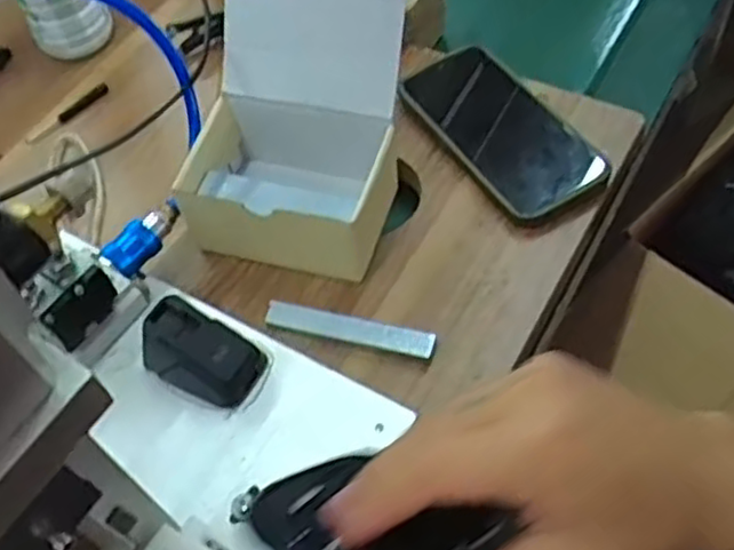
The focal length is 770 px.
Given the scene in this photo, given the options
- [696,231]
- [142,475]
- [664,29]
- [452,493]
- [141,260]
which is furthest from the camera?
[696,231]

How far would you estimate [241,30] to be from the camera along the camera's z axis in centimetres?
50.0

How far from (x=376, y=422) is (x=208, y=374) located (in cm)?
9.6

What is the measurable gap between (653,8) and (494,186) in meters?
0.24

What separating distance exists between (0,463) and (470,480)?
0.500 ft

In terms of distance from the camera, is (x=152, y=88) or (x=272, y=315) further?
(x=152, y=88)

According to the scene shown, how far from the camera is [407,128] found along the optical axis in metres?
0.57

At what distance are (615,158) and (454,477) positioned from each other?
0.33 meters

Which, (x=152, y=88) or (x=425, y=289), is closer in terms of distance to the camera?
(x=425, y=289)

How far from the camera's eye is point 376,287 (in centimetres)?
49.9

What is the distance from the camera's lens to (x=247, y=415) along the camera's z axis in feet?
1.41

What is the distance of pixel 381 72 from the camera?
48.3 cm

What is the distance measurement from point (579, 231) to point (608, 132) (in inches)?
3.34

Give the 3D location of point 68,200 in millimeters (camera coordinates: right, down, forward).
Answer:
(-76, -19, 196)

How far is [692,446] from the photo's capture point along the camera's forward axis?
0.895 feet

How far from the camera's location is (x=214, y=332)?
434 mm

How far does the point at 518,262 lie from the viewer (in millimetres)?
499

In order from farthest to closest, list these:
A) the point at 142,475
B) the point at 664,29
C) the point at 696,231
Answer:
the point at 696,231 → the point at 664,29 → the point at 142,475

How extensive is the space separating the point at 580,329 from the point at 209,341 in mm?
425

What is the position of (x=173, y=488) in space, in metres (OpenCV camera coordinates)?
(-0.106, 0.117, 0.415)

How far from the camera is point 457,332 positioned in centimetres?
47.3

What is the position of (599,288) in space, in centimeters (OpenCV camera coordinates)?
(21.7, 1.3, 71.9)

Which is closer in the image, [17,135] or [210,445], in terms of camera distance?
[210,445]
